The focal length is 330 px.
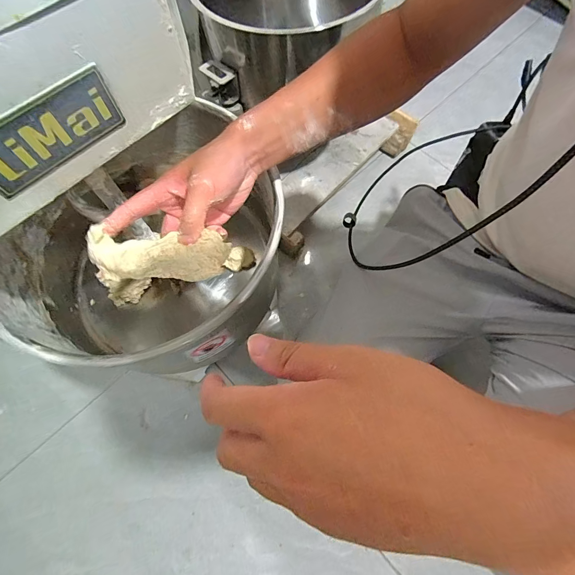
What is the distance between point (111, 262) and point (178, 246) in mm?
63

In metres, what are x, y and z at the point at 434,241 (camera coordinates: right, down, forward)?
(0.195, -0.061, 0.438)

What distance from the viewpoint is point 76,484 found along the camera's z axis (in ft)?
2.157

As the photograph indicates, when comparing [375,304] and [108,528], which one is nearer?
[375,304]

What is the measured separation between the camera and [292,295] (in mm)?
817

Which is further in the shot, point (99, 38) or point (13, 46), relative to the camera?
point (99, 38)

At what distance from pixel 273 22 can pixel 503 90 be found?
673 mm

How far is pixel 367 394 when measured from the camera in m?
0.130

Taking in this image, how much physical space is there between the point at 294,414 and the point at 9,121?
0.285m

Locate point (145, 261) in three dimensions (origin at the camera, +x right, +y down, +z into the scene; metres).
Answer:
(-0.131, -0.024, 0.305)

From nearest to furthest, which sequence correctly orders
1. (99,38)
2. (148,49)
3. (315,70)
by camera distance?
(99,38) < (148,49) < (315,70)

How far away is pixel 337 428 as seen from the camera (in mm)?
125

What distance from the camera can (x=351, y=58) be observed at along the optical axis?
1.107 feet

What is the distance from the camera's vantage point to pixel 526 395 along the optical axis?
0.864ft

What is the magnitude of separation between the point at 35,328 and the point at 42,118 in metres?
0.262

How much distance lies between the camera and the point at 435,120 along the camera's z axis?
3.182 feet

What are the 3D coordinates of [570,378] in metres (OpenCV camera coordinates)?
(0.226, 0.073, 0.265)

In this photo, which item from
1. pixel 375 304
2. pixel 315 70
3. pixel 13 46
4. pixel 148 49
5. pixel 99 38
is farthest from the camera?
pixel 375 304

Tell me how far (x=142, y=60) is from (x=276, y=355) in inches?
11.10

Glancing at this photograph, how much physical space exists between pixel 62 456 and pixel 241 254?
21.95 inches

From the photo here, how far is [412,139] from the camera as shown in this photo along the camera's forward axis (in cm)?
96.2

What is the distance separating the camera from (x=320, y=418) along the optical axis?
129mm

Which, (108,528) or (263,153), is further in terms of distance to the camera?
(108,528)
